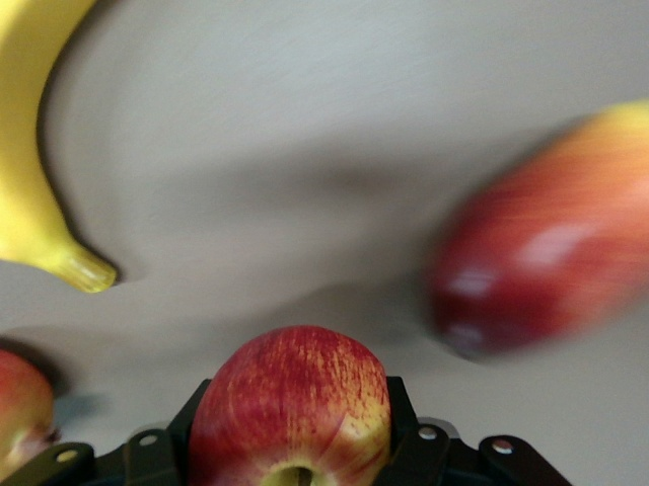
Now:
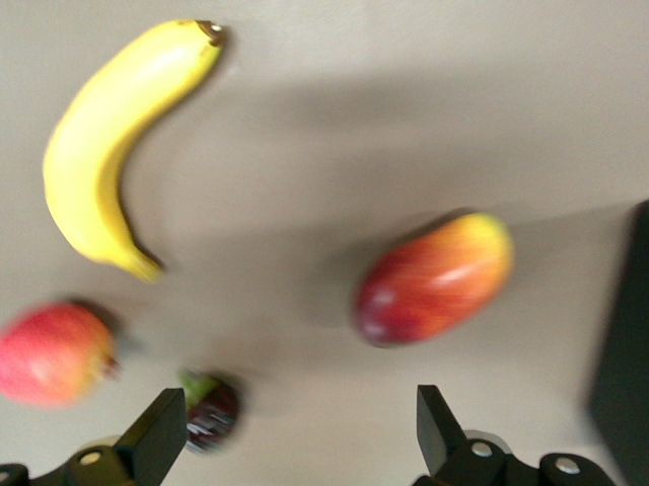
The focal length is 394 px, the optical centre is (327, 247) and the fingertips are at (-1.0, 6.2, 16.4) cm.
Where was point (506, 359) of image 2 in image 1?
out of view
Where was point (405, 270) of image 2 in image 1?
[522, 207]
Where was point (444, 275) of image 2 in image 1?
[603, 202]
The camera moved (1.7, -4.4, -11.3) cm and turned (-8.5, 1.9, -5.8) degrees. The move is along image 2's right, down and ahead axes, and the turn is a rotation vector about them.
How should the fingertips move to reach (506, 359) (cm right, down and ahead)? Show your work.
Same point in image 1: out of view, so can't triangulate
Depth by eye ~ 33.8 cm
Right of the camera ~ 15.5 cm
Down from the camera ~ 9.8 cm
Offset = (right, down, depth) - fingertips = (15.5, 9.8, 33.8) - (-1.0, 6.2, 16.4) = (16.5, 3.6, 17.4) cm
Between the fingers? no
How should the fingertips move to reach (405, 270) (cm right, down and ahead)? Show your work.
Same point in image 1: (522, 207)
Lens distortion: small
Without the rotation = (522, 207) rotated by (8.5, -1.9, 5.8) degrees = (516, 168)
Shift in x = 516 - 405 = 111 px
Pixels from centre = 516 - 327 = 189 px
Depth = (focal length * move right - pixels from centre * move ahead) / shift = (394 * 1.7 - 189 * (-11.3)) / 111 = (669.8 - (-2135.7)) / 111 = 2805.5 / 111 = 25.3 cm
Right of the camera = (x - centre x) * depth / focal length = (405 - 327) * 25.3 / 394 = 5.0 cm
Down from the camera = (y - centre y) * depth / focal length = (270 - 247) * 25.3 / 394 = 1.5 cm
Offset = (right, down, depth) - fingertips = (5.0, 1.5, 25.3) - (-1.0, 6.2, 16.4) = (6.0, -4.7, 8.9) cm
Between the fingers? no
